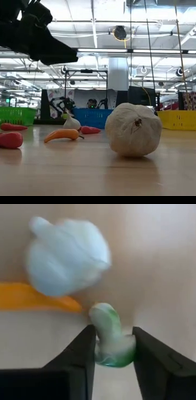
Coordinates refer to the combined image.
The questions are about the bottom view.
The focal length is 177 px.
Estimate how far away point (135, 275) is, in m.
0.099
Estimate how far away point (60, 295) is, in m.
0.081
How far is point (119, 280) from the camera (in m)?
0.100
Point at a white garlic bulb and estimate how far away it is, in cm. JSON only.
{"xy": [68, 256], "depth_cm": 7.1}
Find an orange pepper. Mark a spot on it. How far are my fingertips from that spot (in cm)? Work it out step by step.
Where the fingertips would meet: pixel (116, 332), depth ~ 10.9 cm
Orange pepper: pixel (23, 296), depth ~ 8.9 cm
Ahead = object depth - fingertip depth = 8.9 - 10.9 = -2.0 cm
Right of the fingertips ~ -4.9 cm
Down from the fingertips ~ -2.2 cm
Straight-line distance = sqrt(ahead**2 + right**2 + down**2) = sqrt((-2.0)**2 + (-4.9)**2 + (-2.2)**2) = 5.7 cm
